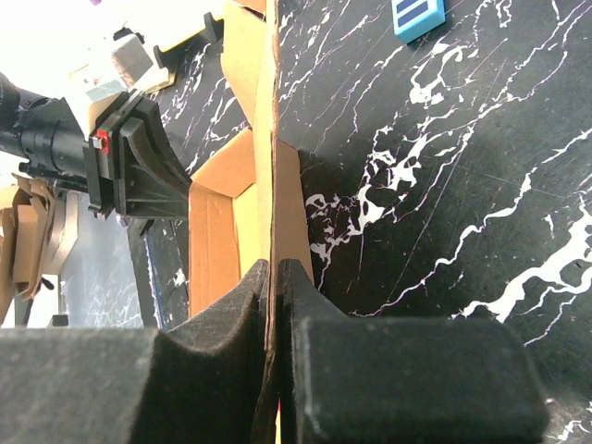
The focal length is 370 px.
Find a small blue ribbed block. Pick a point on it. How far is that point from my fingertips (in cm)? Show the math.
Where the fingertips would meet: at (276, 266), depth: about 14.9 cm
Small blue ribbed block: at (416, 18), depth: about 22.7 cm
Ahead = object depth - fingertip depth = 22.7 - 14.9 = 7.8 cm
Right of the fingertips: about 8.4 cm
Down from the fingertips: about -14.7 cm
Straight-line distance = sqrt(ahead^2 + right^2 + down^2) = sqrt(7.8^2 + 8.4^2 + (-14.7)^2) = 18.6 cm
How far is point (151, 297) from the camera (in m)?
0.490
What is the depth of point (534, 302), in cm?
17.2
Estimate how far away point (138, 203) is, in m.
0.343
